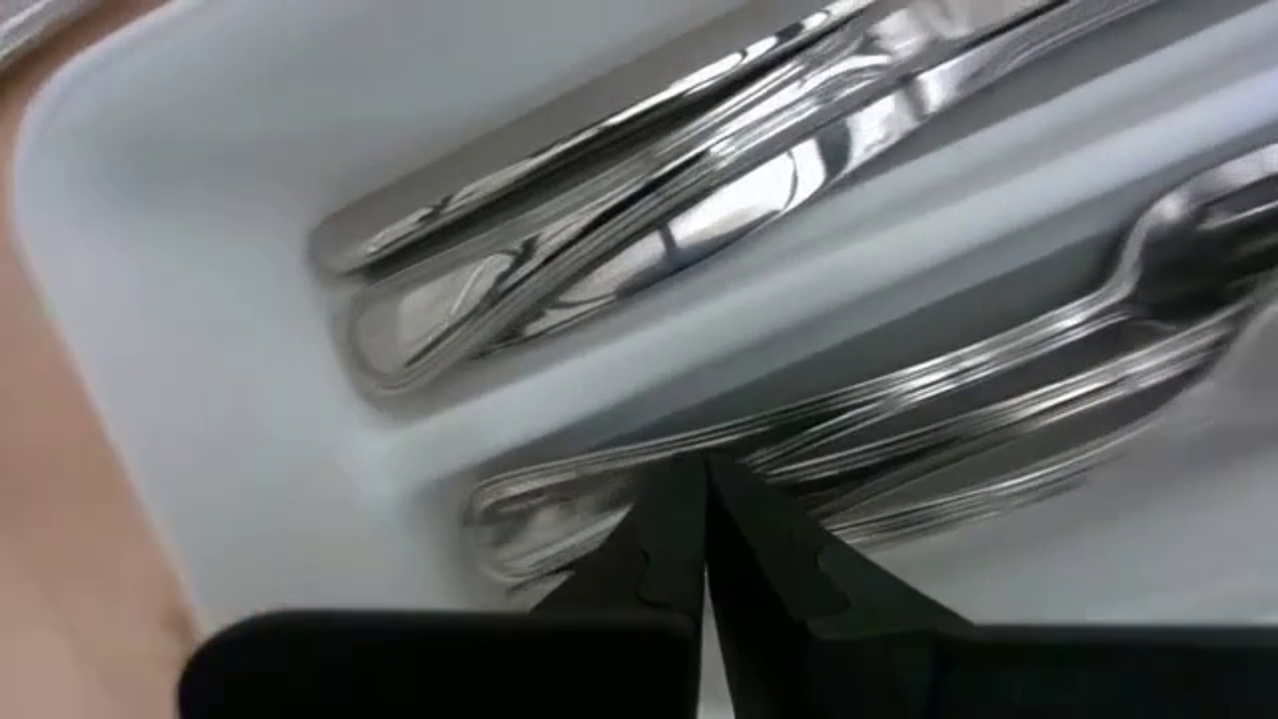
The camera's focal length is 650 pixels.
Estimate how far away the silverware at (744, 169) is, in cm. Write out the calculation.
True size: about 2.1 cm
Edges: (713, 112), (773, 220)
Size in the image = sqrt((773 - 713)^2 + (220 - 112)^2) = 124 px
Distance = focal length * true size / size in the image = 650 * 2.1 / 124 = 11.0 cm
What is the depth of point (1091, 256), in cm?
10.8
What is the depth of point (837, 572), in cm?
6.6
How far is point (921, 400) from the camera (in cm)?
11.2
